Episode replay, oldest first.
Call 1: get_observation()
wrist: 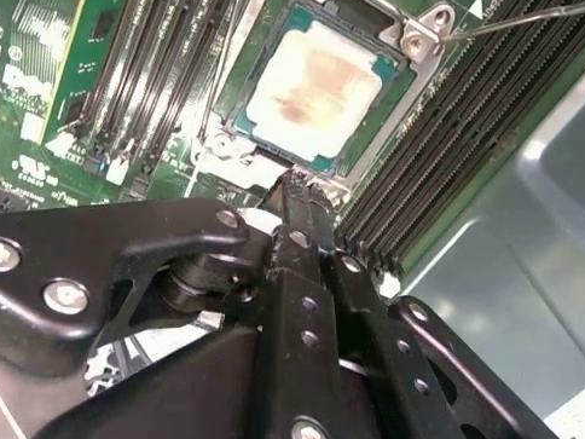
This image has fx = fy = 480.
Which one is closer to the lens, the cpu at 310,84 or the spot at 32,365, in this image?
The spot at 32,365
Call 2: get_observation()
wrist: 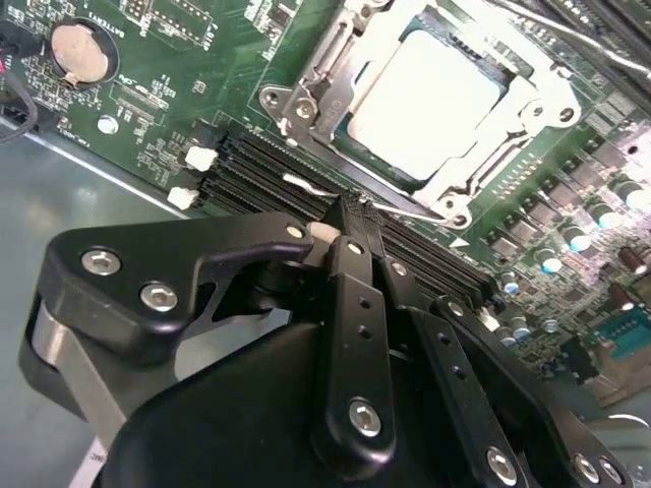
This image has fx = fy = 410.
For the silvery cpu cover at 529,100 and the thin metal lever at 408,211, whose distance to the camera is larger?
The thin metal lever
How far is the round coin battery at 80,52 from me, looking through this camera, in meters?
~0.143 m
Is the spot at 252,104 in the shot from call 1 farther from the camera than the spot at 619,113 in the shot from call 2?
Yes
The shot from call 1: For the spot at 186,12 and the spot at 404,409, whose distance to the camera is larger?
The spot at 186,12
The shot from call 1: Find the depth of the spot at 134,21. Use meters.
~0.175 m
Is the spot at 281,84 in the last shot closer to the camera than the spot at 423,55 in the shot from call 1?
Yes
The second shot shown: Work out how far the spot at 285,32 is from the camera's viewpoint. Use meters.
~0.139 m
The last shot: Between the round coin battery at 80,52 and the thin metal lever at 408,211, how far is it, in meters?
~0.139 m
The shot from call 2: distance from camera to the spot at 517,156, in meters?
~0.158 m
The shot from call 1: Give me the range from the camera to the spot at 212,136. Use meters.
~0.197 m
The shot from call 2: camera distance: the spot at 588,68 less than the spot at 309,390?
No
